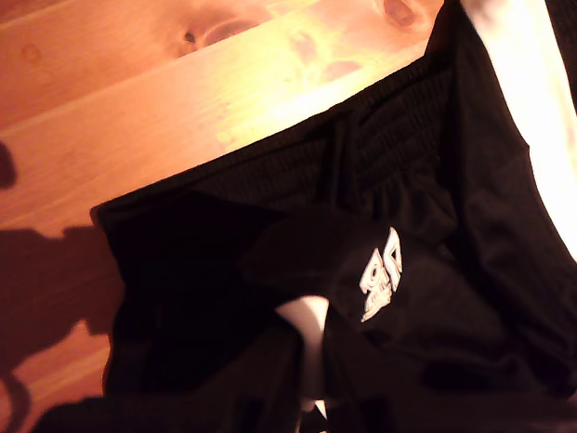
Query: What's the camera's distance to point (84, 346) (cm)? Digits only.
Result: 26.1
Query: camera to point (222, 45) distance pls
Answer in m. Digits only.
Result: 0.251
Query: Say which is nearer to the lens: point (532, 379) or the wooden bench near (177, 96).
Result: wooden bench near (177, 96)
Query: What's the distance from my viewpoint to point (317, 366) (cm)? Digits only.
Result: 10.7
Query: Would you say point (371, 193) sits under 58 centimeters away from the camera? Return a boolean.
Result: True
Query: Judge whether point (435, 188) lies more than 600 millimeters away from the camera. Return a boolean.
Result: False
